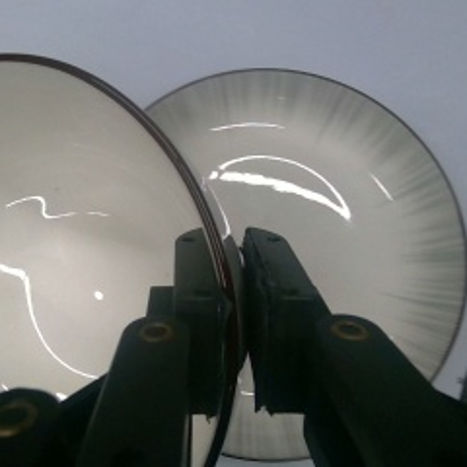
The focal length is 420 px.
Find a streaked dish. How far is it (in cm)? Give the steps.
Position in the image: (353, 242)
Edge pixels: (184, 88), (466, 283)
Span in pixels = √((466 − 184)² + (283 − 88)²) = 343 px
Real span ≈ 17.0 cm
Depth = focal length × real span / span in pixels = 420 × 17.0 / 343 = 20.8 cm
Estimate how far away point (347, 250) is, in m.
0.215
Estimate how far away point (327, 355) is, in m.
0.064
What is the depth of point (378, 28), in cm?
23.7
